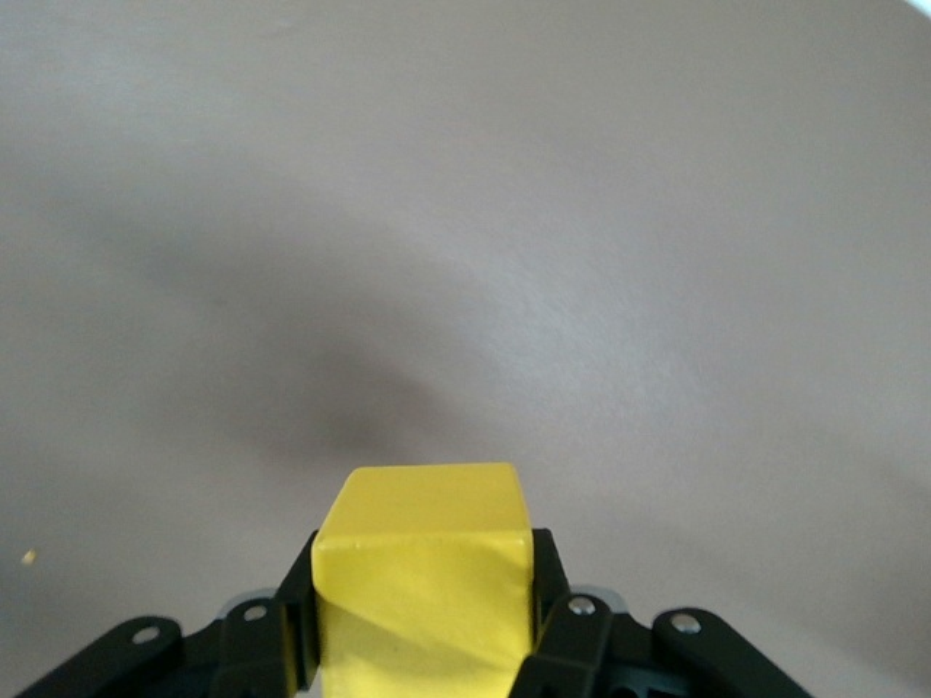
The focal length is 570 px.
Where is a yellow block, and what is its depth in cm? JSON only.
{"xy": [422, 553], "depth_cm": 12.1}
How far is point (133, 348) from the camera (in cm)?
28.2
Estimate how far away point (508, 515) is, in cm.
13.1
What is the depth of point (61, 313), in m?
0.279
